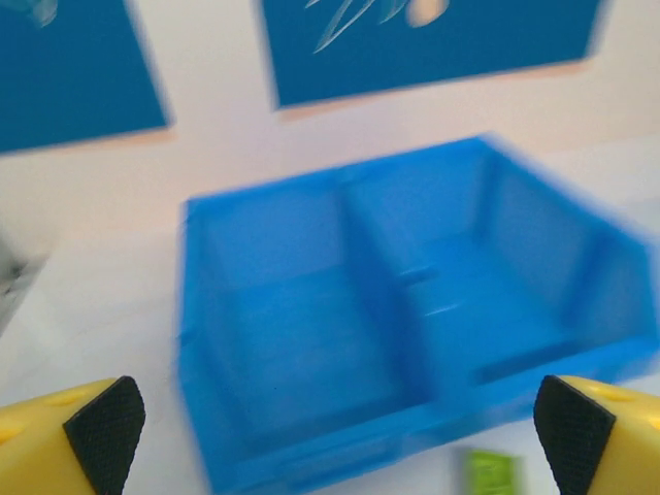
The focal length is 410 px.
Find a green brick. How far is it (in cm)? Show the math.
Position in the image: (494, 475)
Opposite edges: (466, 472), (517, 472)
Size in pixels = 517 - 466 = 51 px
True size ≈ 3.1 cm
Distance = focal length · true size / size in pixels = 410 · 3.1 / 51 = 24.9 cm
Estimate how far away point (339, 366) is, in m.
0.340
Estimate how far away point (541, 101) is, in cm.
55.1
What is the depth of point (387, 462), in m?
0.252
